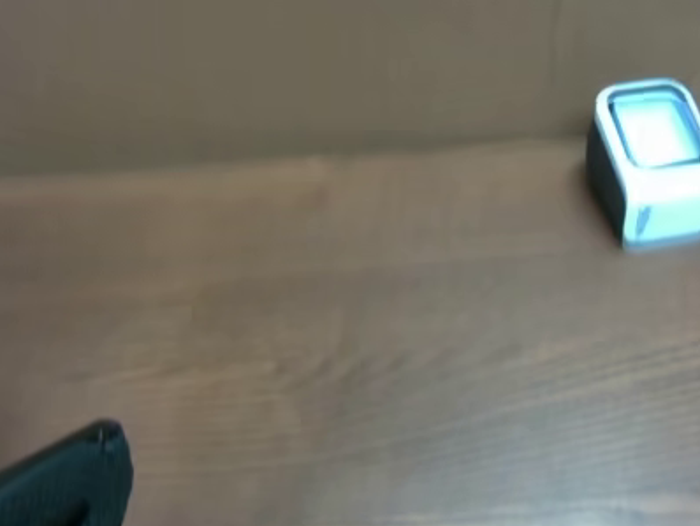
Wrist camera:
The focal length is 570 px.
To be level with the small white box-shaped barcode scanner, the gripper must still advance 39 cm.
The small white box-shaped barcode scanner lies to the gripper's right.
